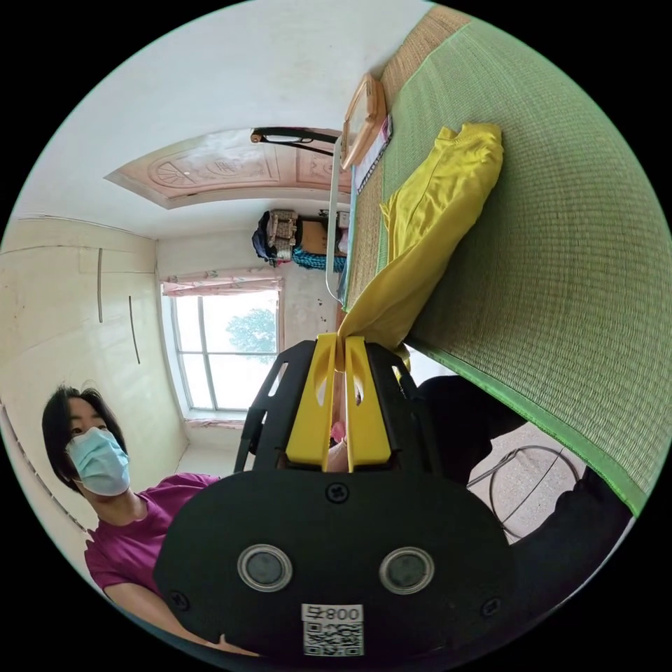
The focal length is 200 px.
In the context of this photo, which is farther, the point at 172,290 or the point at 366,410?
the point at 172,290

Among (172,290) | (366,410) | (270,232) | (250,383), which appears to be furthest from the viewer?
(250,383)

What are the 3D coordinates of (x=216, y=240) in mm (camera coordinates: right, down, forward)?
(-1730, -1418, 2258)

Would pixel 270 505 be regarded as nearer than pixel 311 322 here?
Yes

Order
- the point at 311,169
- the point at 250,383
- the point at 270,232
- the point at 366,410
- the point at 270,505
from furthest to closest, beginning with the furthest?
the point at 250,383, the point at 270,232, the point at 311,169, the point at 366,410, the point at 270,505

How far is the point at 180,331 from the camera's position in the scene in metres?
2.811

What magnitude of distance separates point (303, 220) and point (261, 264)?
906 mm

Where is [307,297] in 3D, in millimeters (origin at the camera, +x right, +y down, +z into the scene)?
(-464, -637, 2854)

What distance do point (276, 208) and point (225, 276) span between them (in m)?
1.249

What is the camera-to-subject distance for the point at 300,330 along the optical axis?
2997 mm

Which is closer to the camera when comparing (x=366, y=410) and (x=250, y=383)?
(x=366, y=410)

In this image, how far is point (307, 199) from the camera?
5.146 feet

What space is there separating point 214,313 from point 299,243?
1.870 meters

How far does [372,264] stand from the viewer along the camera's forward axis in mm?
578

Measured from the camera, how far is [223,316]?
2.803m

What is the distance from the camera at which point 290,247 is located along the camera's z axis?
191.0cm

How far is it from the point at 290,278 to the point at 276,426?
287.6 centimetres

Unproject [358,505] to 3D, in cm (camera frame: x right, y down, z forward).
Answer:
(0.5, 4.4, 4.1)

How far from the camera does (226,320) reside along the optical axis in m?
2.830

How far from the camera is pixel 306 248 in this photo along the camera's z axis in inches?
79.96

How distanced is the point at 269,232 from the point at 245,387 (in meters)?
2.613

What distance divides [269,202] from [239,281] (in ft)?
4.179

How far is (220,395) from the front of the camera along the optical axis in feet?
10.529
